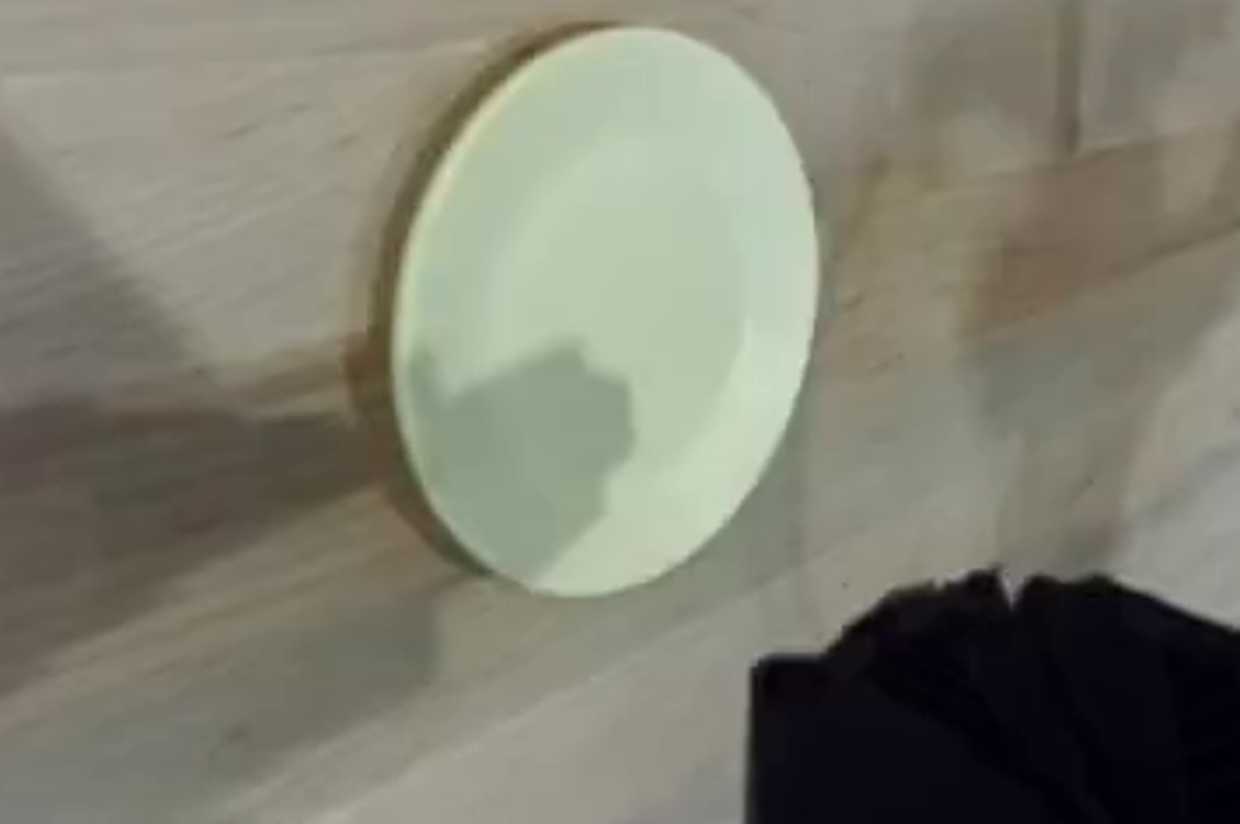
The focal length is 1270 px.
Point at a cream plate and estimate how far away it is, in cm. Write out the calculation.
Location: (609, 309)
Edge pixels: (528, 588), (668, 29)
Size in the image = sqrt((668 - 528)^2 + (588 - 29)^2) = 576 px
Real size: about 11.4 cm
Distance = focal length * real size / size in the image = 1270 * 11.4 / 576 = 25.1 cm
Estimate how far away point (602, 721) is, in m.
0.30
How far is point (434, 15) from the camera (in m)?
0.22
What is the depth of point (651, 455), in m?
0.28
